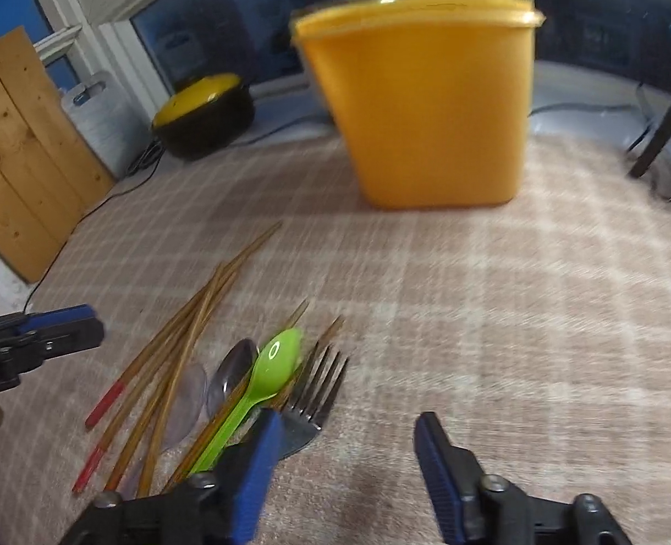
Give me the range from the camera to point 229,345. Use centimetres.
That's 19.8 centimetres.
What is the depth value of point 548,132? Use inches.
Its depth is about 10.8 inches.
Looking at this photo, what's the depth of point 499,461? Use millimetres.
115 millimetres or so.
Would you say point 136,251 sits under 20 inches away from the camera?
yes
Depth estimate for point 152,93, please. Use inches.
23.4 inches, roughly.
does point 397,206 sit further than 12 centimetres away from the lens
yes
